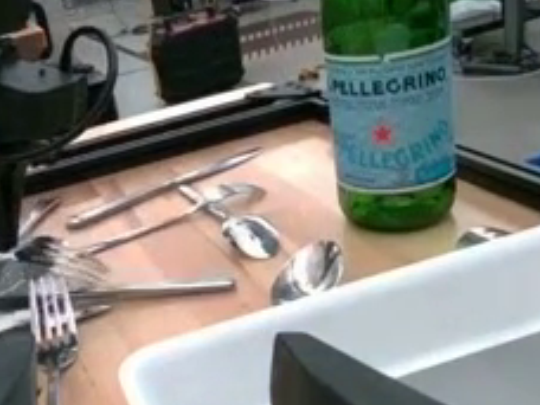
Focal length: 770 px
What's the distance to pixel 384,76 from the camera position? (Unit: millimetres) ~527 millimetres
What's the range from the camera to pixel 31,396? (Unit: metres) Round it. ~0.09 metres
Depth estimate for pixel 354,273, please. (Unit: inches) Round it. ~20 inches
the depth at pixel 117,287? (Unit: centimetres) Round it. ~49 centimetres
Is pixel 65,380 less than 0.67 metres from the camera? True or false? true
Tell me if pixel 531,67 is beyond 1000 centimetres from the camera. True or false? false
